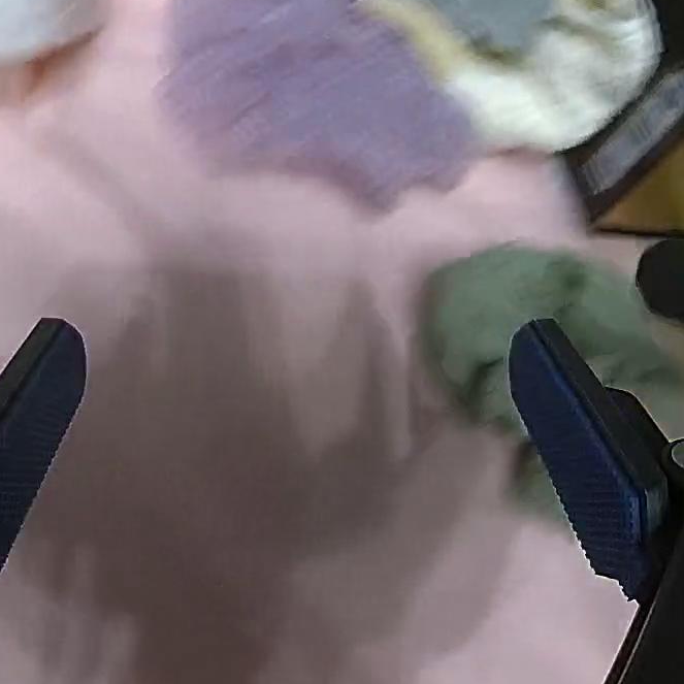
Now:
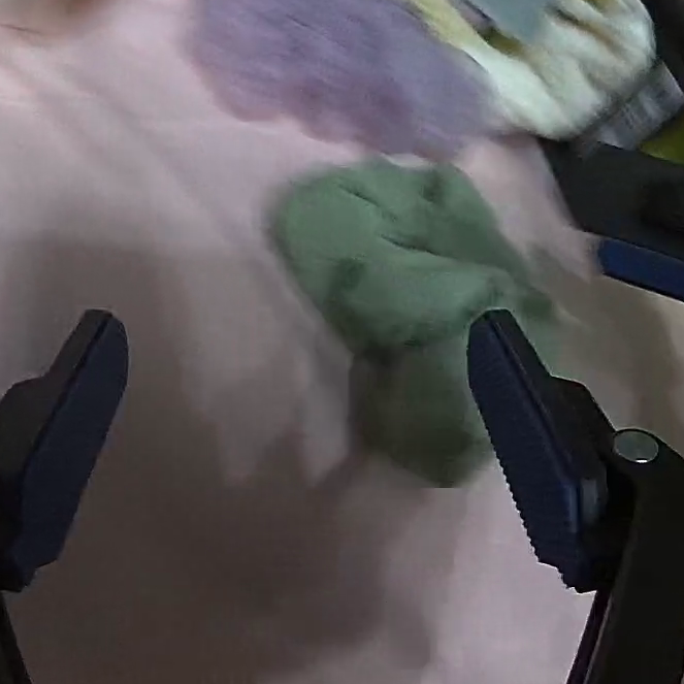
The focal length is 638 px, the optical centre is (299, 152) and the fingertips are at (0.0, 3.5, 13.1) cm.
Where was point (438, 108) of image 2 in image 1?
[425, 134]
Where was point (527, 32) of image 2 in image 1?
[522, 44]
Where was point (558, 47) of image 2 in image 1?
[558, 56]
